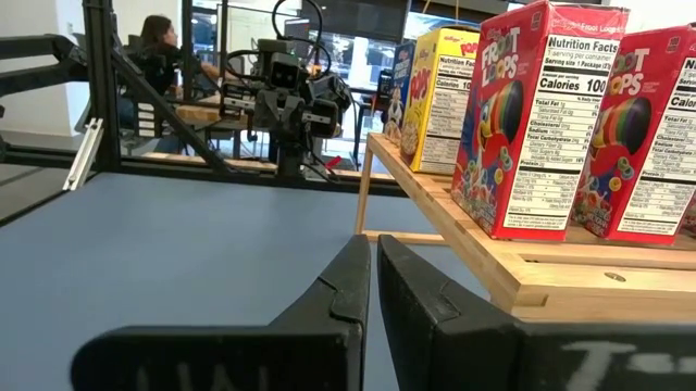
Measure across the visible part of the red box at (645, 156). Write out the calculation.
Real span ≈ 11.4 cm
Endpoints: (623, 239), (680, 27)
Span in the image = √((680 - 623)² + (239 - 27)²) = 220 px
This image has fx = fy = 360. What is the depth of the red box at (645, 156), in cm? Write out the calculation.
Distance from the camera = focal length × real span / span in the image = 360 × 11.4 / 220 = 18.7 cm
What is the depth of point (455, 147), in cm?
31.1
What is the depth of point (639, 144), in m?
0.193
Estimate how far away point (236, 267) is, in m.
0.446
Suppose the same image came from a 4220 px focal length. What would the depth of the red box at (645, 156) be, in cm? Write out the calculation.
Distance from the camera = focal length × real span / span in the image = 4220 × 11.4 / 220 = 218.7 cm
